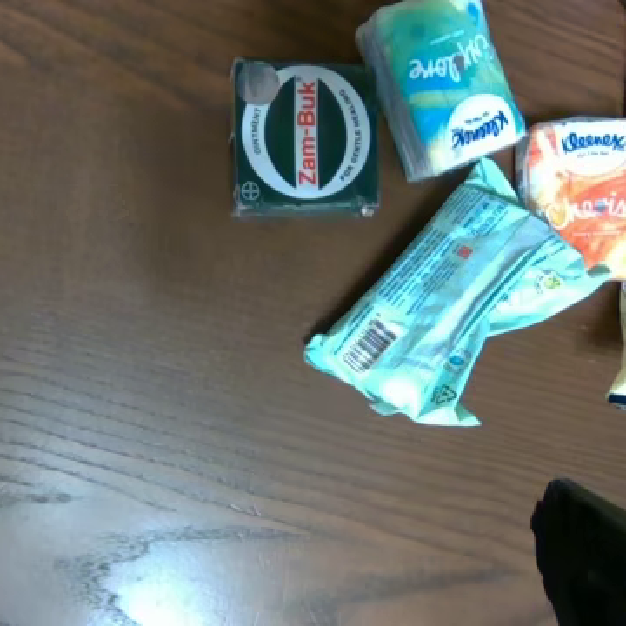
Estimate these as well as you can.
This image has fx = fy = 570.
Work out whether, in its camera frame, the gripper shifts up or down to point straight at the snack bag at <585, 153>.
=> Up.
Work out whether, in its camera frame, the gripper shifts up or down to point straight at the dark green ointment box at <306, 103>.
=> Up.
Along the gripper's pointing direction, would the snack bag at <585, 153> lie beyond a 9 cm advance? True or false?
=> True.
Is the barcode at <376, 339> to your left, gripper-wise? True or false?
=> False.
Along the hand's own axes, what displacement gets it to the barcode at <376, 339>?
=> 5.1 cm to the right, 4.5 cm down and 14.4 cm forward.
